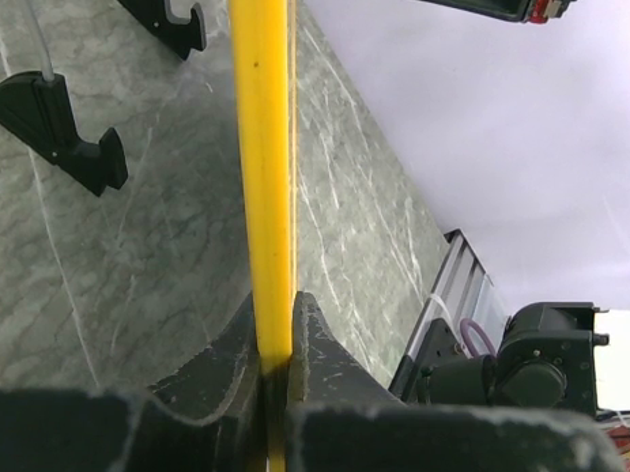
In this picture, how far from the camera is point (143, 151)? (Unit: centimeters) Roughly 33cm from the viewpoint.
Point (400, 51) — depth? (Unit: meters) I'd say 0.61m.
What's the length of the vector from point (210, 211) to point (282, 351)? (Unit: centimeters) That's roughly 27cm.
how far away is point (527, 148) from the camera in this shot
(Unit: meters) Around 0.62m.
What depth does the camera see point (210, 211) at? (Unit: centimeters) Roughly 35cm.
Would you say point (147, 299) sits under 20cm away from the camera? Nope.
